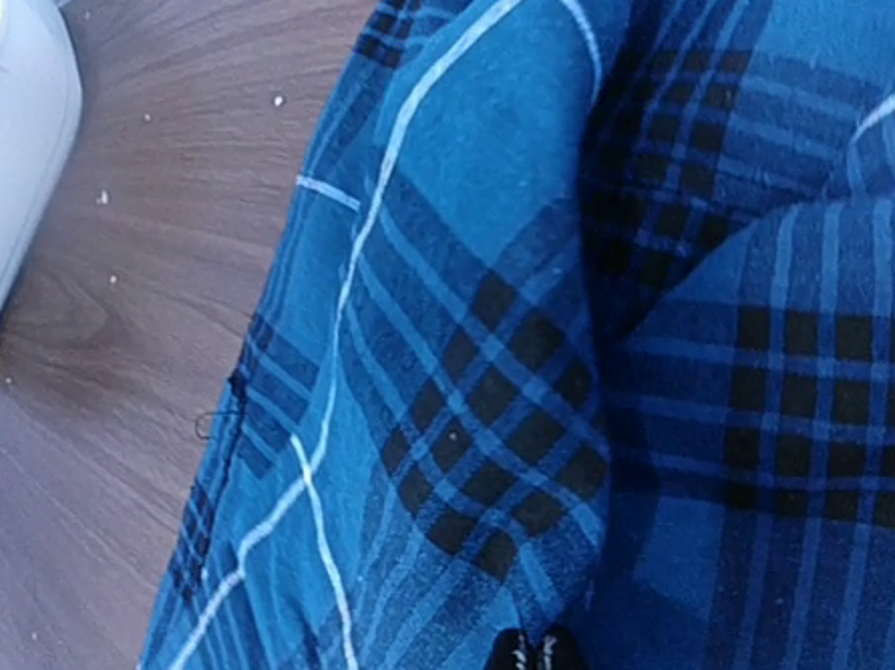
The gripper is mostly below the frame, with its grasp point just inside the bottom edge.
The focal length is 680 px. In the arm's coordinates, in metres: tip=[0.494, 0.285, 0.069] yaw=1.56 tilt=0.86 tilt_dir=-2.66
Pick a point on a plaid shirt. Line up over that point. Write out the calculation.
Plaid shirt: at (706, 318)
Going straight down, the gripper lands at: (619, 626)
Error right in the image ≈ 0.022 m
Error up in the image ≈ 0.055 m
Image right, in the arm's axes = (cos(yaw), sin(yaw)) = (cos(1.56), sin(1.56)) = (0.011, 1.000)
Image up, in the arm's axes = (-sin(yaw), cos(yaw)) = (-1.000, 0.011)
Move = error right * image right + error up * image up = 0.022 * (0.011, 1.000) + 0.055 * (-1.000, 0.011) = (-0.055, 0.023) m
Target = tip + move = (0.494, 0.285) + (-0.055, 0.023) = (0.439, 0.308) m
Distance to move = sqrt((-0.055)^2 + 0.023^2) = 0.060 m
Lined up before the move (within 0.02 m)? 0.060 >= 0.02, so no
